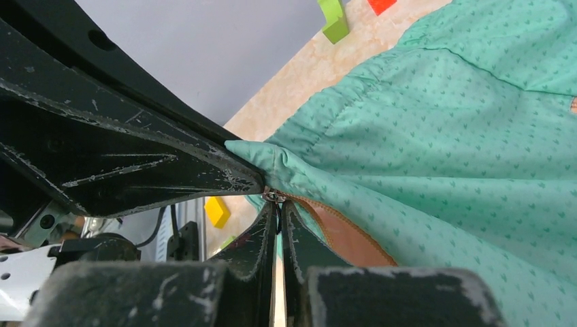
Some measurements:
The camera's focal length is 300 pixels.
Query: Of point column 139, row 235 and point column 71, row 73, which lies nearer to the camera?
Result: Point column 71, row 73.
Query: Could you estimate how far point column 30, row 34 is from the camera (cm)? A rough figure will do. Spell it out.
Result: Nine centimetres.
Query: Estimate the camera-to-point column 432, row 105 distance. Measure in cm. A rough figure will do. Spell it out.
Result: Sixteen centimetres.
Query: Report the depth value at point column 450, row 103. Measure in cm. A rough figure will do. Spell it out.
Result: Sixteen centimetres.
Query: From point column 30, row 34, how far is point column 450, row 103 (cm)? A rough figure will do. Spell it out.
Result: Nineteen centimetres.
